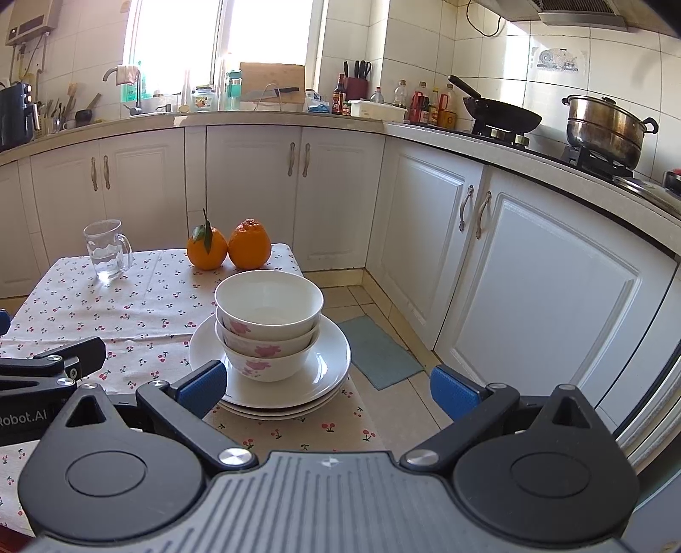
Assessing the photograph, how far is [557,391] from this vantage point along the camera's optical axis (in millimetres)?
75

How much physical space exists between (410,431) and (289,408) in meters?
0.78

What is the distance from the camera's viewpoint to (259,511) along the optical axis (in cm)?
3.9

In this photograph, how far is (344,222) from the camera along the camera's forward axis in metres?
1.45

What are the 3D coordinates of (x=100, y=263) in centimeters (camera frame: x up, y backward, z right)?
(5.4, -47.5, -42.5)

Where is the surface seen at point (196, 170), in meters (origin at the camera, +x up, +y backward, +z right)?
(0.485, -1.118, -0.531)

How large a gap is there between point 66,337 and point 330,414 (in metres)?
0.40

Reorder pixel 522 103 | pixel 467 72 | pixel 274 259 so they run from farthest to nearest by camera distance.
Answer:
pixel 467 72 > pixel 522 103 > pixel 274 259

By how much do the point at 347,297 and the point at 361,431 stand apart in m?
1.25

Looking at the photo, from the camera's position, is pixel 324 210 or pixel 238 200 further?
pixel 324 210

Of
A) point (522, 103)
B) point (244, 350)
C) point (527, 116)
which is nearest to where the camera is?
point (244, 350)

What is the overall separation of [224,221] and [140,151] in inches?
18.92

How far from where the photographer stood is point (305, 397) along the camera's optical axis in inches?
12.67

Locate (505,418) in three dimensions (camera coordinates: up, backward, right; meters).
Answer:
(-0.035, -0.074, 0.049)

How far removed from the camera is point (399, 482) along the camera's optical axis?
0.05 m

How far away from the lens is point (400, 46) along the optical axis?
1244 mm

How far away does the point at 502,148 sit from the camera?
645 mm

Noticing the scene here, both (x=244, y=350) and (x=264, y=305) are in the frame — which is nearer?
(x=244, y=350)

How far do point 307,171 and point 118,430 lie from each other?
1324 mm

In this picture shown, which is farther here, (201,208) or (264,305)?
(201,208)

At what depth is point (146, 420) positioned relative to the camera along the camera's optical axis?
0.239 feet

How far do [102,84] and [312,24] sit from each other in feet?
3.97

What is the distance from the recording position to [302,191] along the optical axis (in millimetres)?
1307
